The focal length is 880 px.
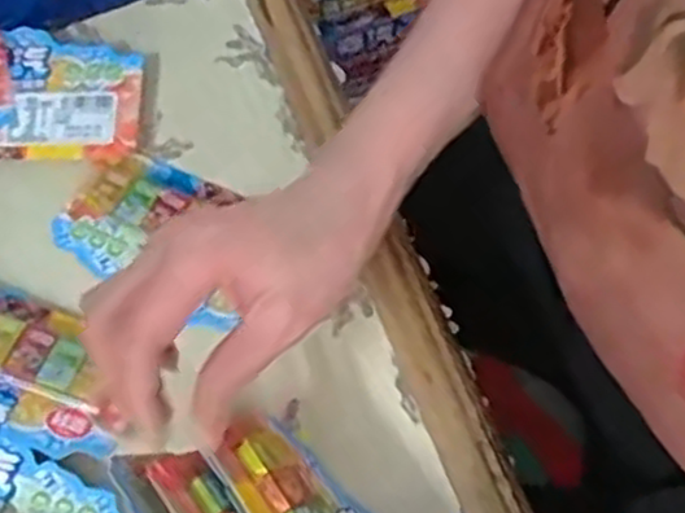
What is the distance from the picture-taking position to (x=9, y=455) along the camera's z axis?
15.53 inches

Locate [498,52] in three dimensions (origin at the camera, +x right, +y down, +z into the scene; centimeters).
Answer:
(6.4, -8.3, 36.3)

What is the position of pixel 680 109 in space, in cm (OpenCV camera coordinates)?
(8.7, -3.8, 22.7)

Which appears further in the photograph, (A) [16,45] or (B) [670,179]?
(A) [16,45]

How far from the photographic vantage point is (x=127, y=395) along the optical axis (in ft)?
1.028

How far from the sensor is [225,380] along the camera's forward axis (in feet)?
1.085

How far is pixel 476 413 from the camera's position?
391mm

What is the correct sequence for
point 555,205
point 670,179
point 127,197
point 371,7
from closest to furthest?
1. point 670,179
2. point 555,205
3. point 127,197
4. point 371,7

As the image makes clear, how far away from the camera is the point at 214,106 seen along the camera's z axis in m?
0.484

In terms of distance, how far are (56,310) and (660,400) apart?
29.1 cm

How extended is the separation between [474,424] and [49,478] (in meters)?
0.192

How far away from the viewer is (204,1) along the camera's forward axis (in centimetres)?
51.0

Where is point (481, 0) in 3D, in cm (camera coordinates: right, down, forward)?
(5.8, -10.6, 37.0)

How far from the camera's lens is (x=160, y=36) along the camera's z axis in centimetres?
50.0

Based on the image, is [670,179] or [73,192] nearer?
[670,179]

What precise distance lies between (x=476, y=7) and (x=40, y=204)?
0.247 metres

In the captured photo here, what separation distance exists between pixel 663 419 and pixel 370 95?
0.181 meters

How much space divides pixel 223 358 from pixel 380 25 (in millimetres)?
486

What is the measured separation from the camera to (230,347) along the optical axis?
332 mm

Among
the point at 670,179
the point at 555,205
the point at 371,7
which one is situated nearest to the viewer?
the point at 670,179

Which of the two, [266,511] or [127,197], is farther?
[127,197]

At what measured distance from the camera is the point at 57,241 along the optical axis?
456 mm
